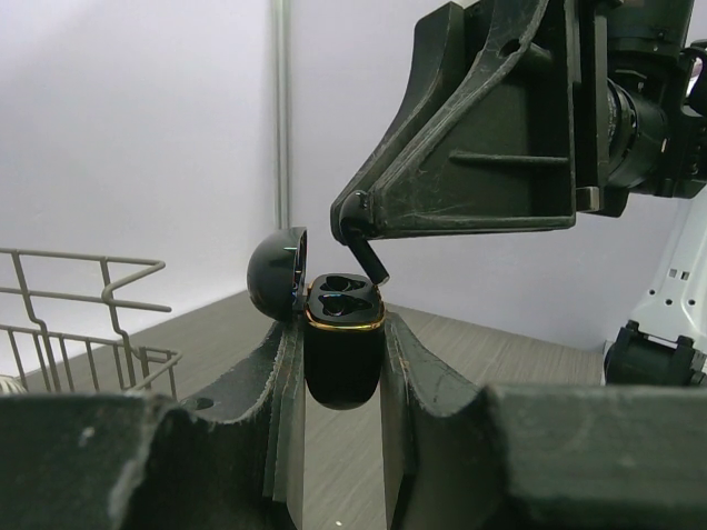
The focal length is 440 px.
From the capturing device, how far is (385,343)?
11.5 centimetres

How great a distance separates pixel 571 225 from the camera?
15.4 centimetres

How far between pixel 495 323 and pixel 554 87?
736 mm

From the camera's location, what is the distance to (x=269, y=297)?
0.393ft

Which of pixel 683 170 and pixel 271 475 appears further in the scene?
pixel 683 170

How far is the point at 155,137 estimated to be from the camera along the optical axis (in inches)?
29.68

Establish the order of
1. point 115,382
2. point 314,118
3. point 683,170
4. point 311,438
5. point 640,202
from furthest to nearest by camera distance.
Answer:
point 314,118
point 640,202
point 115,382
point 311,438
point 683,170

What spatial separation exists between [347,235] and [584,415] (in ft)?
0.357

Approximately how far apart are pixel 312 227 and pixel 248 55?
0.388 m

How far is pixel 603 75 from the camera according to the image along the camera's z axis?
164 mm

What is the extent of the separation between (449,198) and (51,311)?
724 millimetres

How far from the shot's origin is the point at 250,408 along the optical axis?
0.220ft

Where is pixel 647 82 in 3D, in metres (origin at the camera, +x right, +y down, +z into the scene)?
(0.161, -0.100, 0.236)

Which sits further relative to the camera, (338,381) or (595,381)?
(595,381)

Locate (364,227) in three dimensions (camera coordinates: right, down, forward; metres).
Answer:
(0.003, -0.011, 0.132)

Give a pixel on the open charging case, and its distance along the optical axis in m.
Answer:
[345,332], 0.117 m

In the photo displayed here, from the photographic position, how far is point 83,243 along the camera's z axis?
68.4 centimetres

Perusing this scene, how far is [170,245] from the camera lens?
2.689 feet
